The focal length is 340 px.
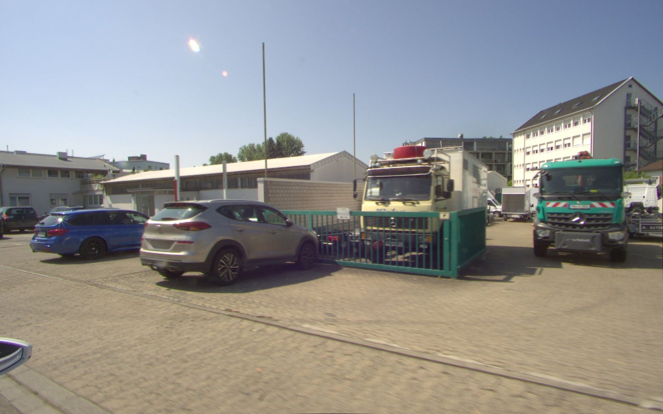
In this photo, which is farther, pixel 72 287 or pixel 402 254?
pixel 402 254

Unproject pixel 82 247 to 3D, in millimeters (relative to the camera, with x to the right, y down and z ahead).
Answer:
(-7106, 950, 9657)

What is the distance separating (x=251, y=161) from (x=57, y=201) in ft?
77.2

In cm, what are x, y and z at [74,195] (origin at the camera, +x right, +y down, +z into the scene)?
(-2833, -191, 3731)

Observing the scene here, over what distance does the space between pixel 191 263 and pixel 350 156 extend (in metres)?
20.5

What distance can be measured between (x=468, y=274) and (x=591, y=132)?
59826mm

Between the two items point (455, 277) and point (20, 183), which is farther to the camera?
point (20, 183)

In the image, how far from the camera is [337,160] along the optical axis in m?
23.9

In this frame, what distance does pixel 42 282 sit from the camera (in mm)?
6868

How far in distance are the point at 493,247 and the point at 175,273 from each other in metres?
12.9

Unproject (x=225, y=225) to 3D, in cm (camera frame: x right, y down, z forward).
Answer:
(-204, 23, 648)

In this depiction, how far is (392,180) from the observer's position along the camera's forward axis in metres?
11.1

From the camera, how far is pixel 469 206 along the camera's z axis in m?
11.0

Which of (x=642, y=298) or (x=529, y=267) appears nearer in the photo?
(x=642, y=298)

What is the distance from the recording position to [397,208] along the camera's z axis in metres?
8.90

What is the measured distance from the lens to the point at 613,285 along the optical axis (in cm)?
749

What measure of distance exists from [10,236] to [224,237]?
17.5m

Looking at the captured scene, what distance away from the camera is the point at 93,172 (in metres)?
41.4

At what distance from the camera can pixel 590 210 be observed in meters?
10.2

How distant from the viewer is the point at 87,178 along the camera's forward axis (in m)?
37.3

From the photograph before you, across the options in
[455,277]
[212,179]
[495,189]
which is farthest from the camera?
[495,189]

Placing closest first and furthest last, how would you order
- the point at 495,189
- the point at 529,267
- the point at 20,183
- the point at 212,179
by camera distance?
the point at 529,267 < the point at 212,179 < the point at 20,183 < the point at 495,189

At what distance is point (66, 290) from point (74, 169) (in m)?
39.3
